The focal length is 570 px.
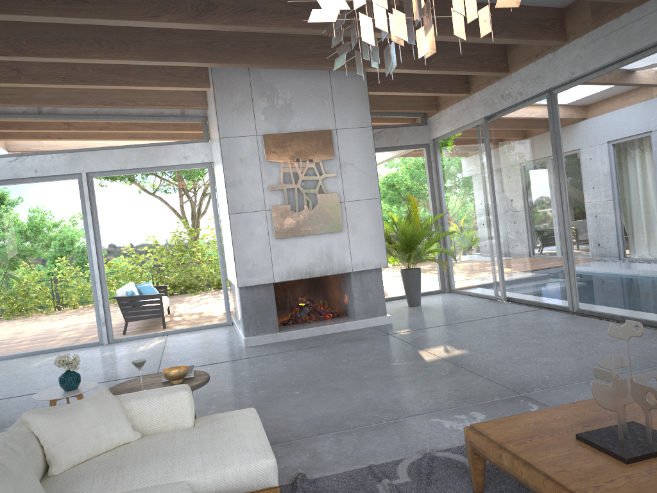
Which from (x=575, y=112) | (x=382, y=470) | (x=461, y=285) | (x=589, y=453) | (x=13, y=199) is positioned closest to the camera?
(x=589, y=453)

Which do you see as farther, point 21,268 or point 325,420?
point 21,268

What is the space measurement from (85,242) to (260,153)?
348 cm

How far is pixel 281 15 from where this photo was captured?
5.58 metres

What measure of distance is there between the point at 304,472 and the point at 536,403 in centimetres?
178

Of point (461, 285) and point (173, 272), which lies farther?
point (461, 285)

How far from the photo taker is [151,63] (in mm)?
6493

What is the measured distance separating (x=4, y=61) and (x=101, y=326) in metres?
4.00

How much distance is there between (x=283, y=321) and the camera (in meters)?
8.17

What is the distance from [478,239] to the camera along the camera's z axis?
8972 mm

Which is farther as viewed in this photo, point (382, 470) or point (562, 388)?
point (562, 388)

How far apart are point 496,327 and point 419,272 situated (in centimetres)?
241

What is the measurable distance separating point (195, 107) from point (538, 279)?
220 inches

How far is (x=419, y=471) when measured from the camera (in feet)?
10.1

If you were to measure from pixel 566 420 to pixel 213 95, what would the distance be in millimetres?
5958

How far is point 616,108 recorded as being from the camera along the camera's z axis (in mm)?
5969

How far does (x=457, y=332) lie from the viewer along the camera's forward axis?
21.9ft

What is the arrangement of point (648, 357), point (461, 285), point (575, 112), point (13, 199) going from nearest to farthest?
point (648, 357) < point (575, 112) < point (13, 199) < point (461, 285)

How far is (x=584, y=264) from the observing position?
22.1ft

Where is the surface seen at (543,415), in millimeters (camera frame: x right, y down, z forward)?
(1053, 827, 2785)

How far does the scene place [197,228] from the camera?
9239 mm

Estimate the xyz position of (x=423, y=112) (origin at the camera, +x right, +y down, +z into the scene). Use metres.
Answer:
(1.61, -2.28, 9.68)

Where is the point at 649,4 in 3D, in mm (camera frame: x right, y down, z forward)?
(2938, -2216, 5206)
